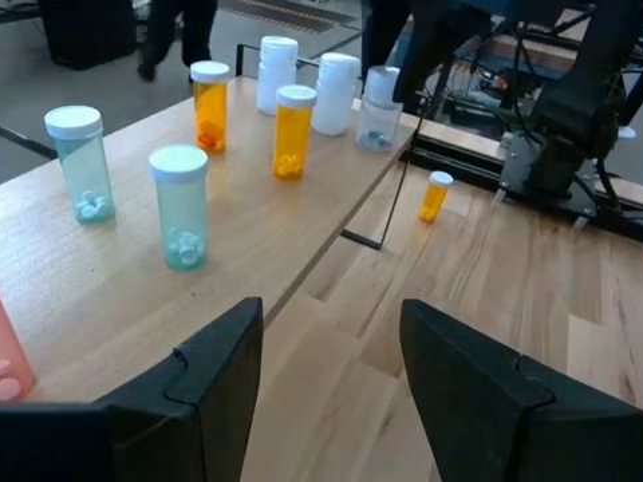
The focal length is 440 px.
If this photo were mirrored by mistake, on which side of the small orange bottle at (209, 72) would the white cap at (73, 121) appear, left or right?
Right.
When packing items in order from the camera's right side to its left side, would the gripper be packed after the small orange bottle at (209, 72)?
No.
